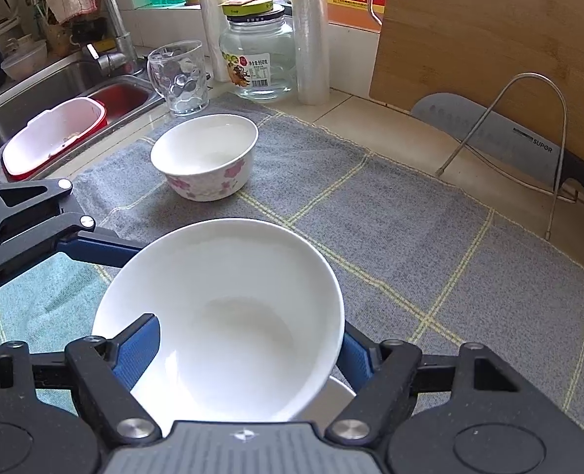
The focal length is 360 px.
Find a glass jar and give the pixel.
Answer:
(252, 54)

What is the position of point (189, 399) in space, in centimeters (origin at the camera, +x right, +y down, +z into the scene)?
(-4.0, 6.7, 13.5)

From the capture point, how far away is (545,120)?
0.941 ft

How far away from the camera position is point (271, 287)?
154 millimetres

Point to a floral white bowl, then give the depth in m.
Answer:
(205,157), 0.398 m

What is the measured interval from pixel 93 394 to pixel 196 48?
0.48 m

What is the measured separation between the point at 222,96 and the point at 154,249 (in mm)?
437

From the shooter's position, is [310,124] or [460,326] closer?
[460,326]

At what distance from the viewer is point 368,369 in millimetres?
100

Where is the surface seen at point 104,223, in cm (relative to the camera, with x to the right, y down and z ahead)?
(-19.3, -1.4, 34.6)

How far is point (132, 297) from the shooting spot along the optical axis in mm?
143

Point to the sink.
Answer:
[61, 98]

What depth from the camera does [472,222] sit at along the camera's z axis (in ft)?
1.11

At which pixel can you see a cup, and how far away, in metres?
[178, 79], 0.450 metres

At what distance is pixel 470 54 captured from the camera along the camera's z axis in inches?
12.27

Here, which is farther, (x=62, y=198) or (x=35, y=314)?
(x=35, y=314)

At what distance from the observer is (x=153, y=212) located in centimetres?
35.7

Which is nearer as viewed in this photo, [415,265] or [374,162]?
[415,265]

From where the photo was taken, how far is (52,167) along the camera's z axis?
43.6cm

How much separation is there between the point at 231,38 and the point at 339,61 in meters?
0.16

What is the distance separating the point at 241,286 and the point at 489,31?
347 millimetres
